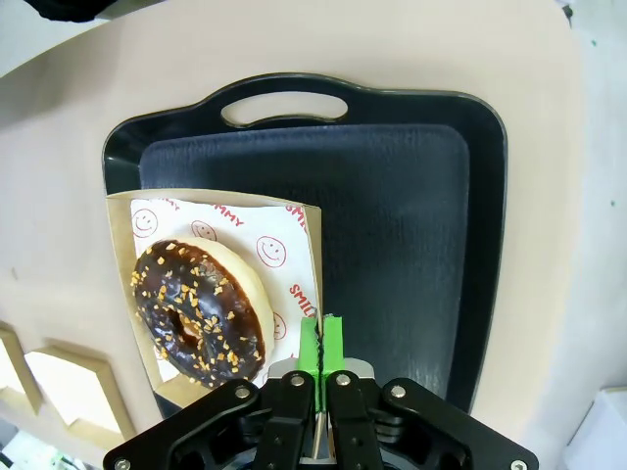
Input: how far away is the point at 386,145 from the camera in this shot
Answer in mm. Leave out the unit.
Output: 228
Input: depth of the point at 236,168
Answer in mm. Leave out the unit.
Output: 247
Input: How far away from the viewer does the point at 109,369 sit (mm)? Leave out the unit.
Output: 333
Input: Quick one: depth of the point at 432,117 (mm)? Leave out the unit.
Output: 213
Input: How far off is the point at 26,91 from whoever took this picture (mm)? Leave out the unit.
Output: 257
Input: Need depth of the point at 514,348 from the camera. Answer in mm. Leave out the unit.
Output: 261
